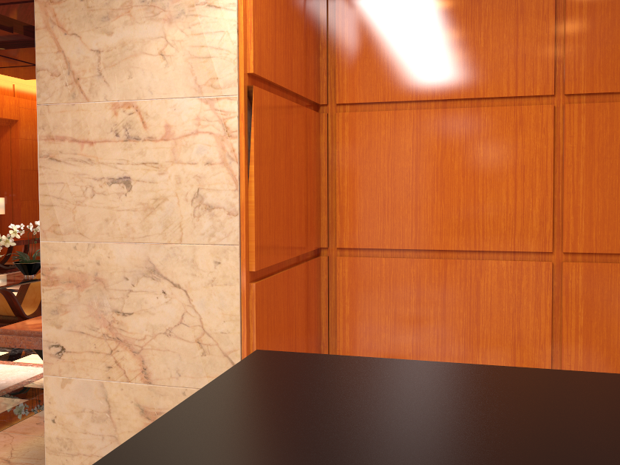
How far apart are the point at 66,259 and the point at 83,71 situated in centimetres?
81

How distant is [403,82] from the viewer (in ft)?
11.5

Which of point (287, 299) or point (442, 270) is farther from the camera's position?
point (442, 270)

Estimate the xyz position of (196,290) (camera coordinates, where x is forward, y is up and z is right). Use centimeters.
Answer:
(269, -24, -47)

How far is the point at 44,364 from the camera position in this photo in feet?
9.55

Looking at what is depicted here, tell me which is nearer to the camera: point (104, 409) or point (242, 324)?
point (242, 324)

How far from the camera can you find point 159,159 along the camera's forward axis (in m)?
2.69

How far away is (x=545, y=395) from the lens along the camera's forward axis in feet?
2.94

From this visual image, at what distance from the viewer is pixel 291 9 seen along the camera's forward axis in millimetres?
3092

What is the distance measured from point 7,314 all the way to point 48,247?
4.43 metres

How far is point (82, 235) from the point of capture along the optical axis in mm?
2814

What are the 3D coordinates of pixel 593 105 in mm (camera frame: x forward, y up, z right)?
(3268, 635, 1413)

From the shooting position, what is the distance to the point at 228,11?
2568mm

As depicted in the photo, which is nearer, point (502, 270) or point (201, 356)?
point (201, 356)

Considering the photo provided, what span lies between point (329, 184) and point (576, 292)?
141 centimetres

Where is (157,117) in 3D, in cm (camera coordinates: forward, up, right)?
(268, 47, -63)

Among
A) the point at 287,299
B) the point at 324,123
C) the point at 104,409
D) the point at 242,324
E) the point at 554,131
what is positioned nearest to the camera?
the point at 242,324

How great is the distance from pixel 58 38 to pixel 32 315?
4829mm

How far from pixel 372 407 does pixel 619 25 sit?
3.03 m

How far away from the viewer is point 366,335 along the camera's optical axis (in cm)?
366

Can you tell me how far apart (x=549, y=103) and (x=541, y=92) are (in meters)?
0.07

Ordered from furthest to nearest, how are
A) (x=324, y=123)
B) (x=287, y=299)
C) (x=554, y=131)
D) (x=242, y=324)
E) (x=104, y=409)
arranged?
(x=324, y=123) > (x=554, y=131) > (x=287, y=299) > (x=104, y=409) > (x=242, y=324)

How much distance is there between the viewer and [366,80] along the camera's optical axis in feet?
11.7
